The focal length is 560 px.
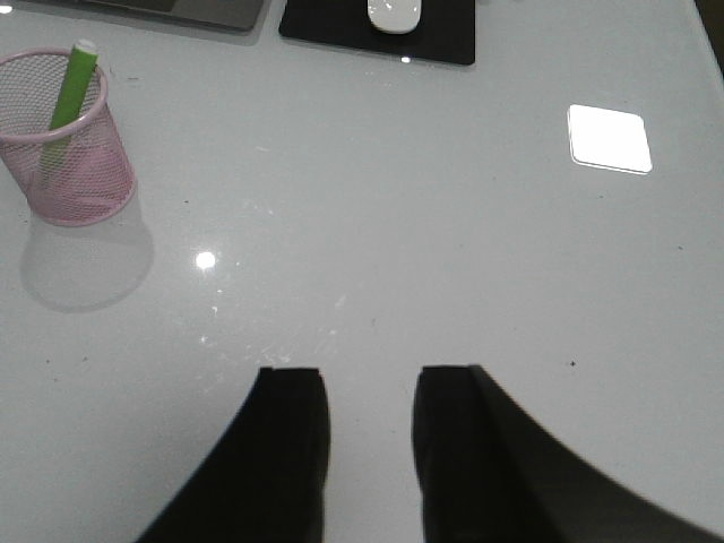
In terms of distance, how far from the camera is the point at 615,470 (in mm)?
374

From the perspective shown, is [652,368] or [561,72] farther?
[561,72]

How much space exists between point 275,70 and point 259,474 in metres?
0.525

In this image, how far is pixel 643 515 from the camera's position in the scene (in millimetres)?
68

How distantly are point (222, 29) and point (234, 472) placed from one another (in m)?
0.576

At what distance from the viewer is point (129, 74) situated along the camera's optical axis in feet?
1.737

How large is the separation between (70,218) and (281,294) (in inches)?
6.69

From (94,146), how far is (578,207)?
0.393 m

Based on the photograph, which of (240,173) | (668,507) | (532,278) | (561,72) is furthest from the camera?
(561,72)

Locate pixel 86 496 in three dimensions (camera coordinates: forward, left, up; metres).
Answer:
(0.335, 0.162, -0.142)

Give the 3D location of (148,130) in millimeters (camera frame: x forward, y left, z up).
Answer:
(494, 185, 113)

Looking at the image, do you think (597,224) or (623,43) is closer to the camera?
(597,224)

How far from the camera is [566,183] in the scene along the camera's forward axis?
50.8 centimetres

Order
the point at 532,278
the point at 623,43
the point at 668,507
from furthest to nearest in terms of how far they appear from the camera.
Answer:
the point at 623,43
the point at 532,278
the point at 668,507

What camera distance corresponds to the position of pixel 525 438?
0.084m

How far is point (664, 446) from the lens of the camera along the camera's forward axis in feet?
1.266

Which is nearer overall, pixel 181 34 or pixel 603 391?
pixel 603 391

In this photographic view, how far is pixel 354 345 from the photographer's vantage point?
1.323 ft

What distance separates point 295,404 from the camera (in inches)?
3.75

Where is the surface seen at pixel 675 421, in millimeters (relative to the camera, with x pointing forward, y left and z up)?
(396, -224, -115)

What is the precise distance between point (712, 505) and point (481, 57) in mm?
451

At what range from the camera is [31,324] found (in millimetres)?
389

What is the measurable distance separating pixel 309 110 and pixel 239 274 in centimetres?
18.9
